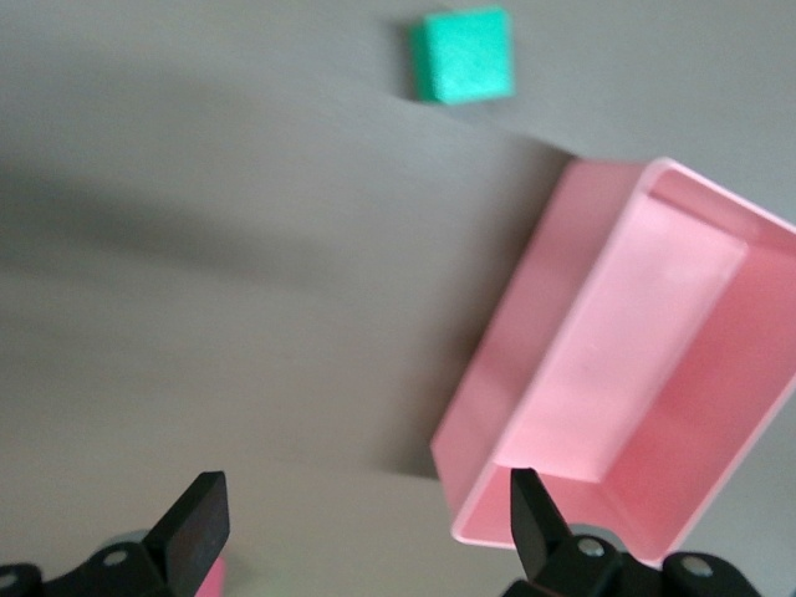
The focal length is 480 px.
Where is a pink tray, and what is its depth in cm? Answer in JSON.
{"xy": [634, 363], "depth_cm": 48.4}
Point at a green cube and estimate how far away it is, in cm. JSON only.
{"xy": [460, 49], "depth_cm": 28.8}
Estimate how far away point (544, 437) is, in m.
0.496
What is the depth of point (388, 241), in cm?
37.8
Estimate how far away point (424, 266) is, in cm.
39.3
